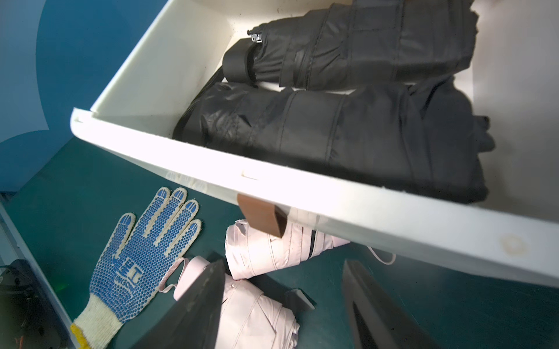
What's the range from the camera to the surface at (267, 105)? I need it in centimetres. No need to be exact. 13cm
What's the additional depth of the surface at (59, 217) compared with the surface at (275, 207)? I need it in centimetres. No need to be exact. 29cm
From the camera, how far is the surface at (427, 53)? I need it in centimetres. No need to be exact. 13cm
